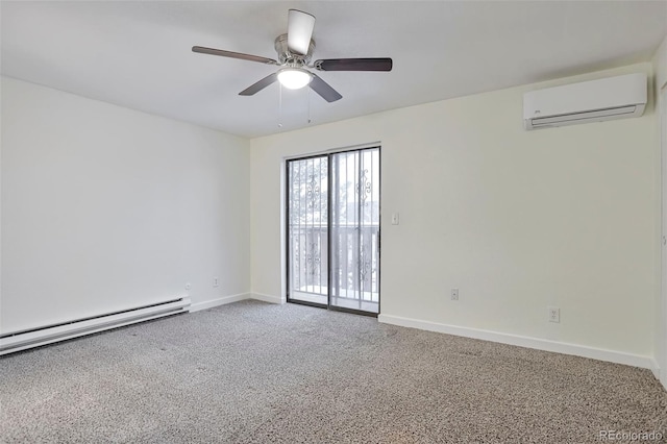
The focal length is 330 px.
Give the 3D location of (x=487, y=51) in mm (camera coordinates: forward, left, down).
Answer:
(2316, -1066, -1182)

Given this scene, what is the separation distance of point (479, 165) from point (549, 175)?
1.85 ft

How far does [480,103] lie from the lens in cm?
308

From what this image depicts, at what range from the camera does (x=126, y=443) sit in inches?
64.9

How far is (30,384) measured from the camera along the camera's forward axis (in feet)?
7.39

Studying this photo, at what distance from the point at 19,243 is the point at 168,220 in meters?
1.30

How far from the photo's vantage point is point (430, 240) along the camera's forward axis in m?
3.38

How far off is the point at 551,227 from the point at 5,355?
460 centimetres

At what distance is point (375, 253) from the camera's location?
3838mm

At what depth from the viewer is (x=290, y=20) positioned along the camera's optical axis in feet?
5.57

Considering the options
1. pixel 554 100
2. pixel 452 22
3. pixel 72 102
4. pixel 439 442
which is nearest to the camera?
pixel 439 442

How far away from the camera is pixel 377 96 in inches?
125

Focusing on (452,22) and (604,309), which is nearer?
(452,22)

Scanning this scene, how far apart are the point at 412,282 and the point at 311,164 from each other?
6.61 ft

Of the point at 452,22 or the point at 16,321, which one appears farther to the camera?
the point at 16,321

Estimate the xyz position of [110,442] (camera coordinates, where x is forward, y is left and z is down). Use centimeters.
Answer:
(166, 111, 110)

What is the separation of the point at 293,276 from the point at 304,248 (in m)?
0.44

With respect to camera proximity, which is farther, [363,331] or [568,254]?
[363,331]

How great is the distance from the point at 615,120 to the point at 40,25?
3.97m

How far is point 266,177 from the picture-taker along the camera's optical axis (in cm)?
467

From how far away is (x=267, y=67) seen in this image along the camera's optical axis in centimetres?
255

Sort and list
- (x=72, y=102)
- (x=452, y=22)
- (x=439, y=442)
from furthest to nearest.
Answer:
(x=72, y=102), (x=452, y=22), (x=439, y=442)

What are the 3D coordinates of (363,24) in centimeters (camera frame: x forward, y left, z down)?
(200, -18, -119)
